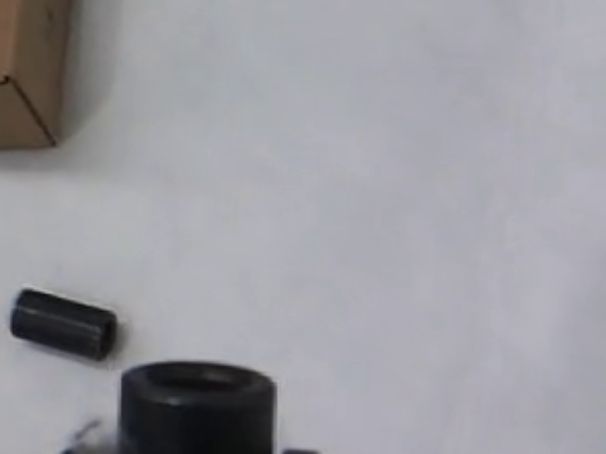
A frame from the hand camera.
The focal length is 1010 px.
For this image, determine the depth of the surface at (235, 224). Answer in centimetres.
34.9 centimetres
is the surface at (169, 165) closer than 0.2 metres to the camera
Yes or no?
No
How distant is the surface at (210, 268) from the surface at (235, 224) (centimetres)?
1.8 centimetres
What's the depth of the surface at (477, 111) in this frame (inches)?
14.1 inches
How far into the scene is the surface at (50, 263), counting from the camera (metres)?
0.350 metres
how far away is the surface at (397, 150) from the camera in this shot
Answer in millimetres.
354 millimetres
